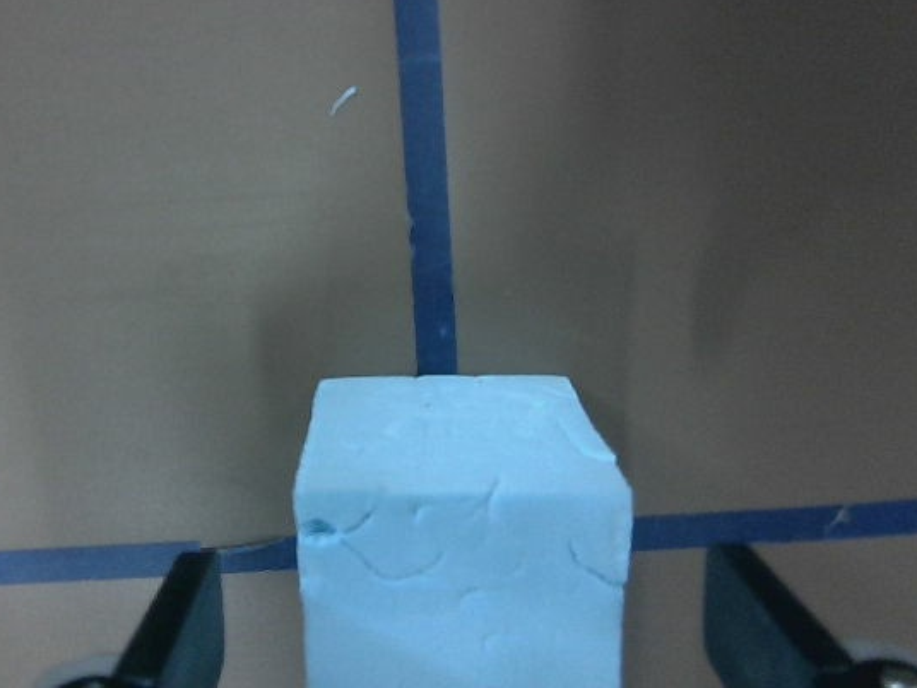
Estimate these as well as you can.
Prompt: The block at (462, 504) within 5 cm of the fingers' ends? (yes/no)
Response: Yes

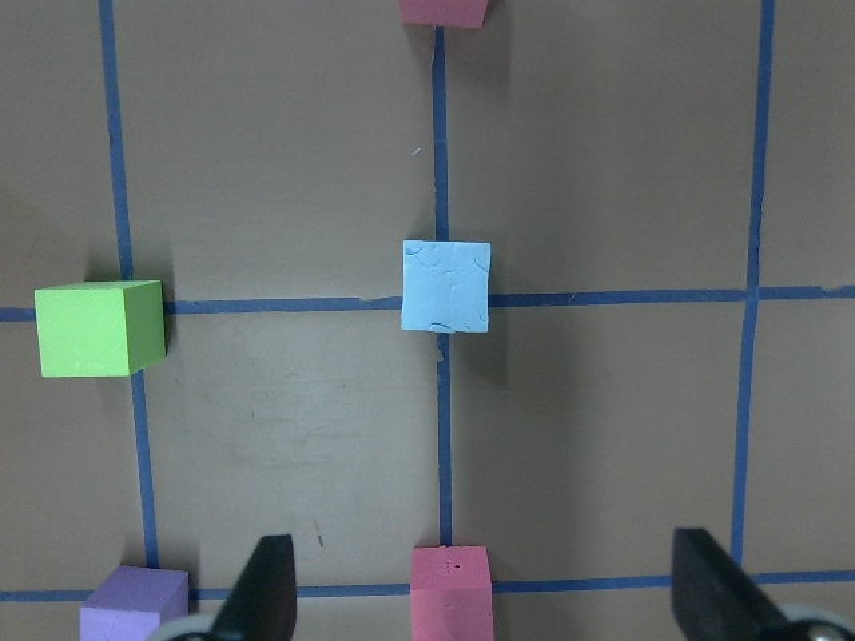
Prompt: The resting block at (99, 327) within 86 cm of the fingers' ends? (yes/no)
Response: Yes

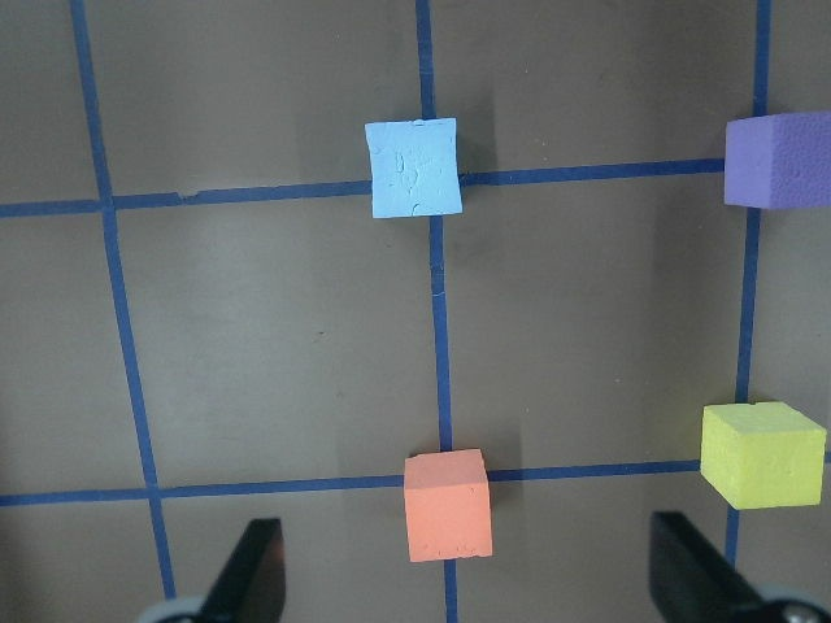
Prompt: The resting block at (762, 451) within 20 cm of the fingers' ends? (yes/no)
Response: No

